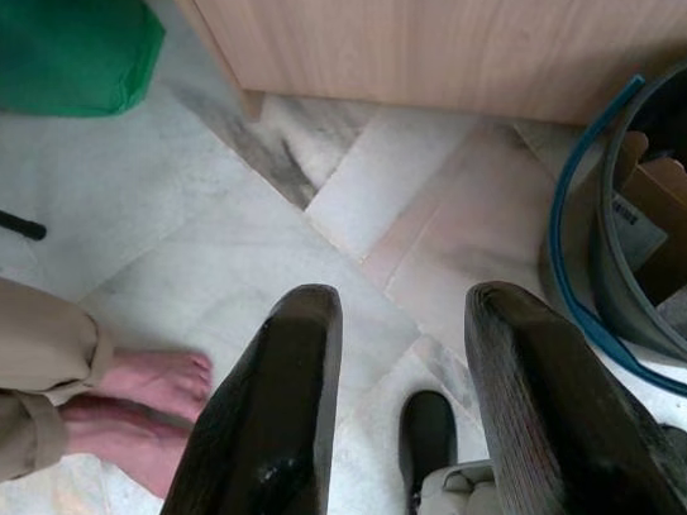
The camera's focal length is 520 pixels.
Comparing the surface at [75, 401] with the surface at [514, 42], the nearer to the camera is the surface at [514, 42].
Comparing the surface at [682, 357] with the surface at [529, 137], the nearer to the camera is the surface at [682, 357].
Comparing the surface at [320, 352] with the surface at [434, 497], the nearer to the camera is the surface at [320, 352].
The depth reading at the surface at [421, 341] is 65.8cm.
